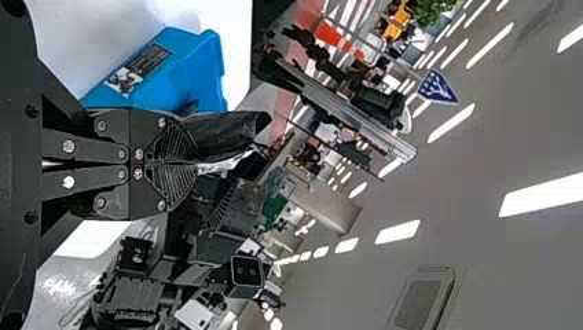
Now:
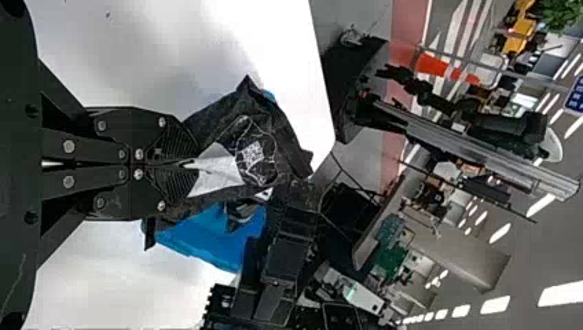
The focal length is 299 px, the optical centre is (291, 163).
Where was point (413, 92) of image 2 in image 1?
[312, 57]
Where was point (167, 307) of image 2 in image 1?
[77, 233]
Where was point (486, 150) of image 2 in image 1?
[361, 118]
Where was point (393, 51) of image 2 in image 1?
[299, 13]
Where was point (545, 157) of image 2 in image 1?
[400, 129]
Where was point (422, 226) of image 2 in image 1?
[300, 180]
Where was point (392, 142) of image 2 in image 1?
[284, 100]
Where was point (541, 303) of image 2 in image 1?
[376, 242]
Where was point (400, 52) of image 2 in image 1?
[305, 15]
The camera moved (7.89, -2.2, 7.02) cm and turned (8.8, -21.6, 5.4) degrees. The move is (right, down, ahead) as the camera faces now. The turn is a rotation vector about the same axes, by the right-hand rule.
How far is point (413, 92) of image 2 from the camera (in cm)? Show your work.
In image 1: (312, 57)
Lens distortion: small
Corrected for the turn = (312, 57) rotated by (-8.8, 21.6, -5.4) degrees = (422, 92)
Disparity in x = 422 - 413 = 9 px, too small to triangulate
Depth ≈ 174.3 cm
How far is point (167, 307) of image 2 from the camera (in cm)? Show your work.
In image 1: (77, 233)
Lens distortion: small
Corrected for the turn = (77, 233) rotated by (-8.8, 21.6, -5.4) degrees = (219, 281)
Disparity in x = 219 - 167 = 52 px
Pixels from centre = 219 - 291 = -72 px
Depth = (focal length · move right - pixels from centre · move ahead) / disparity = (299 · 7.89 - (-72) · 7.02) / 52 = (2359.11 - (-505.44)) / 52 = 2864.55 / 52 = 55.1 cm
